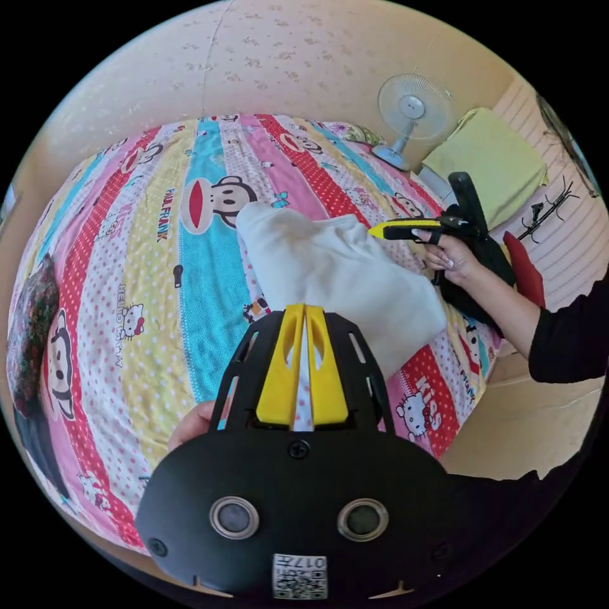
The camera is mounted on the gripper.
**Question:** Report the depth value at the point at (398, 160).
**Answer:** Along the camera's viewing axis, the point at (398, 160) is 814 millimetres out.

**Question:** How far does the point at (343, 163) lie from the point of view of this shot?
**Answer:** Seen from the camera, the point at (343, 163) lies at a depth of 617 millimetres.

**Question:** Identify whichever of the point at (179, 320) and the point at (287, 181) lies farther from the camera.
**Answer:** For the point at (179, 320) versus the point at (287, 181), the deeper object is the point at (287, 181).

**Question:** From the camera, how far is the point at (271, 197)?
**Answer:** From where the picture was taken, the point at (271, 197) is about 397 millimetres away.

**Question:** camera to the point at (217, 333) distance pls
**Answer:** In camera coordinates, the point at (217, 333) has a depth of 247 millimetres.

**Question:** What's the depth to the point at (170, 297)?
**Answer:** The camera is separated from the point at (170, 297) by 242 millimetres.

